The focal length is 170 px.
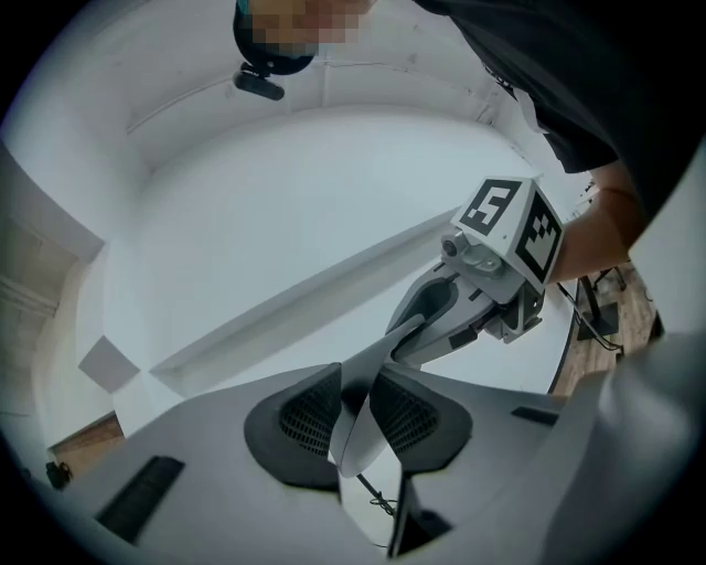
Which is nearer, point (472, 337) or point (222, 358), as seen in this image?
point (472, 337)

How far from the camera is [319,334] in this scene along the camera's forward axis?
63.9 cm

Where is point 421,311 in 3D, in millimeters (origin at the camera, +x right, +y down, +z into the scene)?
(80, 35, 190)

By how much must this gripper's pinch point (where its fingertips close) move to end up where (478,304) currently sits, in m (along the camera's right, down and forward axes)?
(0.091, -0.036, 0.006)

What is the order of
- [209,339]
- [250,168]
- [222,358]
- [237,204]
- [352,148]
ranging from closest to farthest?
[209,339] < [222,358] < [237,204] < [250,168] < [352,148]

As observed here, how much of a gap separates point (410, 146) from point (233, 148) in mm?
1234

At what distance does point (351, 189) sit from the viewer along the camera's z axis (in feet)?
2.363

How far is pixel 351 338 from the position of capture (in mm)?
647

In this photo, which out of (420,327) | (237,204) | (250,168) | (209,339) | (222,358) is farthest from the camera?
(250,168)

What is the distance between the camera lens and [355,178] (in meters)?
0.754

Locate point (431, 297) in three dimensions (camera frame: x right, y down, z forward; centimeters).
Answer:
(9.1, 1.8, 18.7)

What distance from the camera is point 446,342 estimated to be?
124 millimetres

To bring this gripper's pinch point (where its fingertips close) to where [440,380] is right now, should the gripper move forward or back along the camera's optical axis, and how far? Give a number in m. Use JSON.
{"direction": "back", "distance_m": 0.039}

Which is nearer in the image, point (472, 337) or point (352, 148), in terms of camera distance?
point (472, 337)

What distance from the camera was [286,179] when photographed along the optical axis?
703 mm

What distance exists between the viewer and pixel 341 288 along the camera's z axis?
0.717 m

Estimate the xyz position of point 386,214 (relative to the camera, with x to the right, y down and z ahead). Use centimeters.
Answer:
(13.8, -29.6, 68.9)

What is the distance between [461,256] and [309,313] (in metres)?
0.614

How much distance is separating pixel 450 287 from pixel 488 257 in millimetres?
46

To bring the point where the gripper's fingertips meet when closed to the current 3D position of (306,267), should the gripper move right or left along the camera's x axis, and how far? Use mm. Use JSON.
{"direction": "left", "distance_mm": 176}

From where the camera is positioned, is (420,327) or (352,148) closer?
(420,327)

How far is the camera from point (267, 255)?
1.834 feet

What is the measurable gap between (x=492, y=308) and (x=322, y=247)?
55.5 centimetres

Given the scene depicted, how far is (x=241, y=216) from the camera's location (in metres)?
0.604

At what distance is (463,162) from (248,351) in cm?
183.5

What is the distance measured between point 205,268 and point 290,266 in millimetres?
349

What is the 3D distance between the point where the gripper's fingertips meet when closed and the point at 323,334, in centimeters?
56.8
